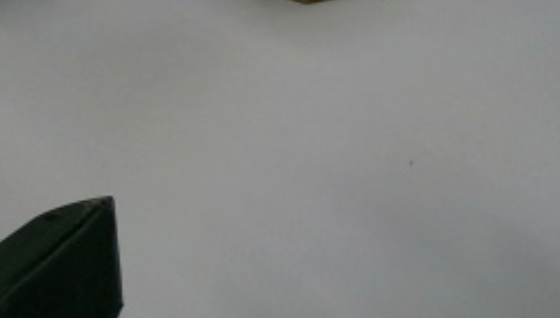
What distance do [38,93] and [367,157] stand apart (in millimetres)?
200

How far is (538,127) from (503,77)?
3.4 centimetres

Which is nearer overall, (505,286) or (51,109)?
(505,286)

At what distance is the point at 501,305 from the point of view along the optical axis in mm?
147

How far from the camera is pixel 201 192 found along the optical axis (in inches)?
8.28

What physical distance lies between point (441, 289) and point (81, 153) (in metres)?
0.178

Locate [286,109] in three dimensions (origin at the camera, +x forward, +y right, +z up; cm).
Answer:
(23.5, 0.4, 2.3)

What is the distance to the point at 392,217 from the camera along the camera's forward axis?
17.9 cm

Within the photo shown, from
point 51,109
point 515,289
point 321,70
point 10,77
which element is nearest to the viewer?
point 515,289

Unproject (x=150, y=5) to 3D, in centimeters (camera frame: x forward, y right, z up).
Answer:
(34.0, -8.5, 10.1)

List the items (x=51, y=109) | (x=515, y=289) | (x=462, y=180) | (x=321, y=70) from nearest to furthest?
(x=515, y=289) → (x=462, y=180) → (x=321, y=70) → (x=51, y=109)

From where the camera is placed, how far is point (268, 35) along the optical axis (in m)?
0.283

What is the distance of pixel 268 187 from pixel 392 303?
0.071 metres

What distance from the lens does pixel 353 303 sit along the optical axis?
0.523 ft

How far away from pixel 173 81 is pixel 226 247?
0.389ft

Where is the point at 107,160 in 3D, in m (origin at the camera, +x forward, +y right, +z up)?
(0.239, -0.080, -0.001)

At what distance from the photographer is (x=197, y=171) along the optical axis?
0.720 feet

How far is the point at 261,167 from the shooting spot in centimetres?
21.3

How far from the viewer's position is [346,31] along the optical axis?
0.269 m

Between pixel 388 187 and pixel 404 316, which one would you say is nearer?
pixel 404 316

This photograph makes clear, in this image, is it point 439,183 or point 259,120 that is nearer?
point 439,183

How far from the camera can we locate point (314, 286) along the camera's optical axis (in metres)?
0.167

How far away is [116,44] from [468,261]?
0.246 metres
